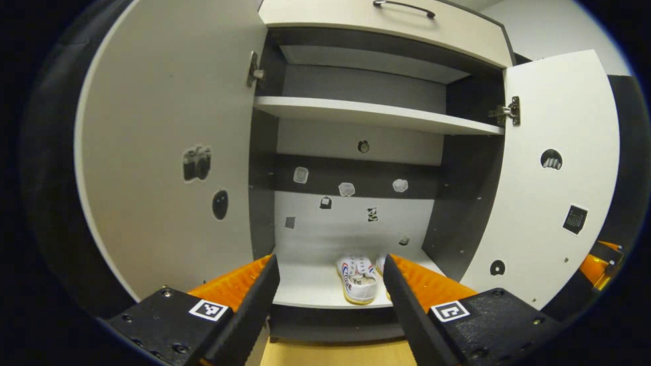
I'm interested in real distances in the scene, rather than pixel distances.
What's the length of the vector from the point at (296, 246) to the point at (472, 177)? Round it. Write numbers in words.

Fifty-one centimetres.

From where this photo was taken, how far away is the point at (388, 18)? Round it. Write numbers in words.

Twenty-one centimetres.

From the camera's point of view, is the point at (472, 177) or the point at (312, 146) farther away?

The point at (312, 146).

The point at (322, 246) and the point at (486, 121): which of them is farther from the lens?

The point at (322, 246).

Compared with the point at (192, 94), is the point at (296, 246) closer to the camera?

No.

